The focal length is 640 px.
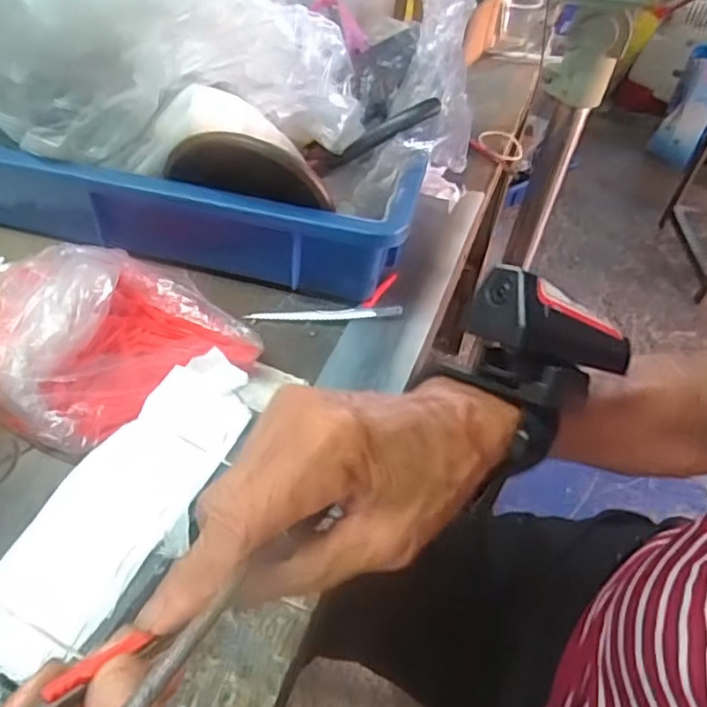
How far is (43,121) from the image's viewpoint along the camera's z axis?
407 millimetres

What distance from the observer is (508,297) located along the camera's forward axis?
0.241 metres

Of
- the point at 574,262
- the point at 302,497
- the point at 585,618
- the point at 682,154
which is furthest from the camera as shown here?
the point at 682,154

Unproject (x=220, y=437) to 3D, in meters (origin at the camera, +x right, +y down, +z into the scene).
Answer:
(-0.067, 0.041, 0.319)

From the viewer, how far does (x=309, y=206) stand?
395mm

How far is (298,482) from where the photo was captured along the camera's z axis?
196 millimetres

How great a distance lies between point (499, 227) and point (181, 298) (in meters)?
0.787

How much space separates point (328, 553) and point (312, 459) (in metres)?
0.038

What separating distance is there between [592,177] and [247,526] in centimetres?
181.4

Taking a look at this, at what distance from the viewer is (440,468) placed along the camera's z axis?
0.222 metres

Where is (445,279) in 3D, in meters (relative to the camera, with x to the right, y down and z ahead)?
(0.069, -0.056, 0.481)

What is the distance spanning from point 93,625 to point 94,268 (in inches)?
8.08

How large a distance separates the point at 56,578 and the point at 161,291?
188mm

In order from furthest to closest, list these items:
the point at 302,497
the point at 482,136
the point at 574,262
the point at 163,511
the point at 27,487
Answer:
the point at 574,262 > the point at 482,136 > the point at 27,487 > the point at 163,511 > the point at 302,497

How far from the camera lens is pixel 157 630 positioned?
19.9 cm

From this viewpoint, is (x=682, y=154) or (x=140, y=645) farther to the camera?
(x=682, y=154)

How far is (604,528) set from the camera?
473 millimetres

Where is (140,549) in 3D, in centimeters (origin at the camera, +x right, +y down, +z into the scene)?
(-9.2, 8.4, 27.6)

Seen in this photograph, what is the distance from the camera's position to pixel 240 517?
195 millimetres

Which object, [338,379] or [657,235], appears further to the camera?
[657,235]

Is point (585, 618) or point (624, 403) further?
point (585, 618)

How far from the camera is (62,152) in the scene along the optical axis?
40.2 cm

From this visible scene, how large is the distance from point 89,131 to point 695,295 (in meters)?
1.411
